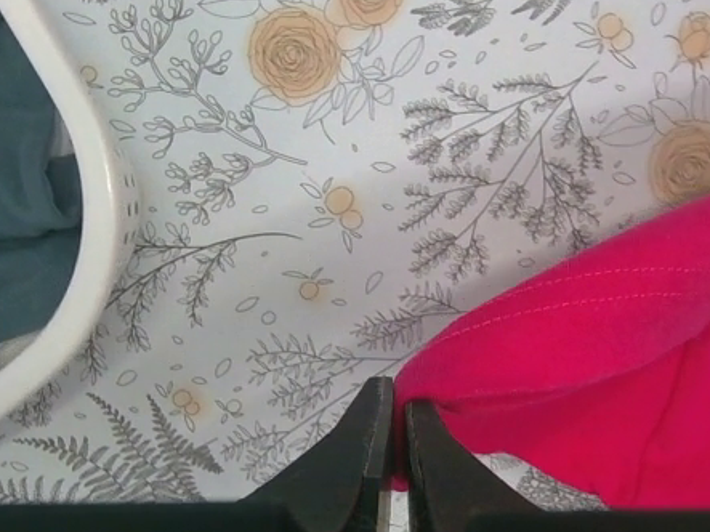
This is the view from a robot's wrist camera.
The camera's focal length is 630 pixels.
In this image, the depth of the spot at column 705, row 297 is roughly 6 in.
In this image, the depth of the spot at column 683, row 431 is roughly 9 in.
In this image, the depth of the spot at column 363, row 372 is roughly 11 in.
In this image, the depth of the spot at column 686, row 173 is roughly 11 in.
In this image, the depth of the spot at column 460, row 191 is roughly 11 in.
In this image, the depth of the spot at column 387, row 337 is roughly 11 in.
